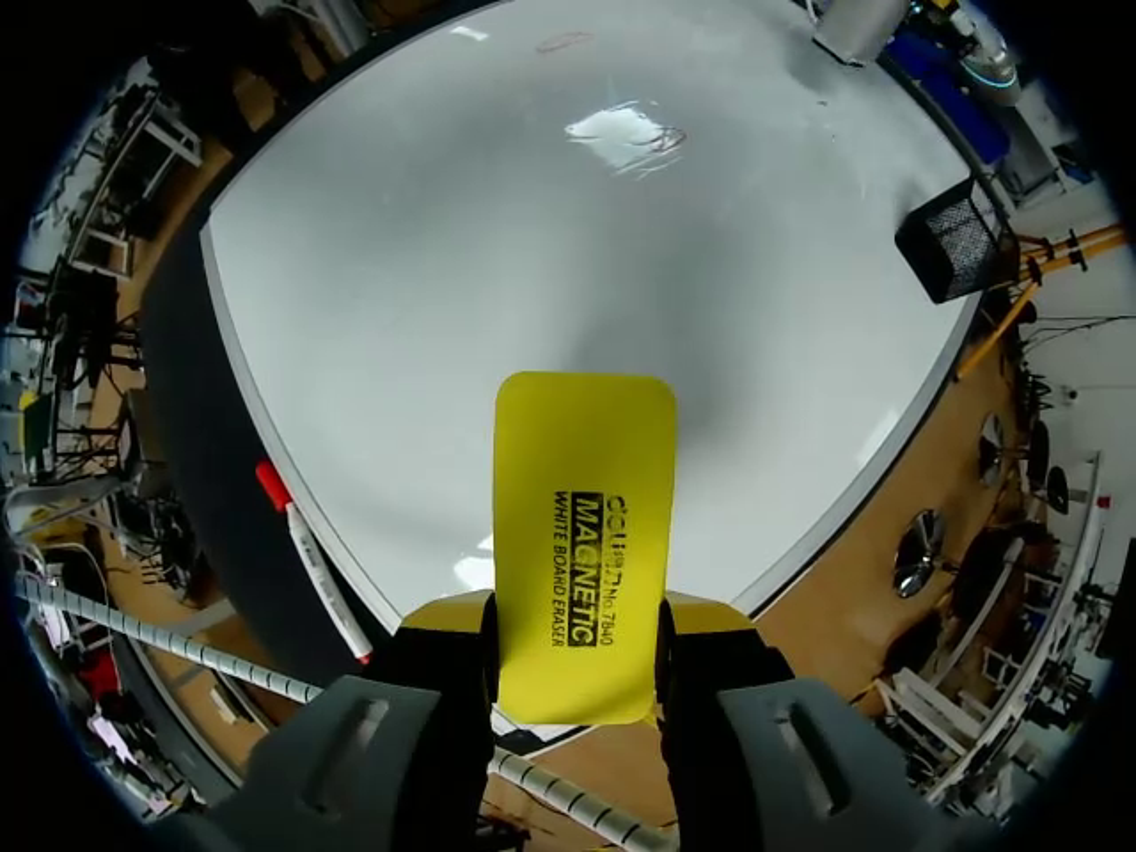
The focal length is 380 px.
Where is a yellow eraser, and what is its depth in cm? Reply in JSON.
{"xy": [581, 439], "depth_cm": 9.0}
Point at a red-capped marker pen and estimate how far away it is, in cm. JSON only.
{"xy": [329, 593], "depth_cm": 19.4}
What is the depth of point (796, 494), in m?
0.199
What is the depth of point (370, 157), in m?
0.195
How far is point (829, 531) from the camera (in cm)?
20.0
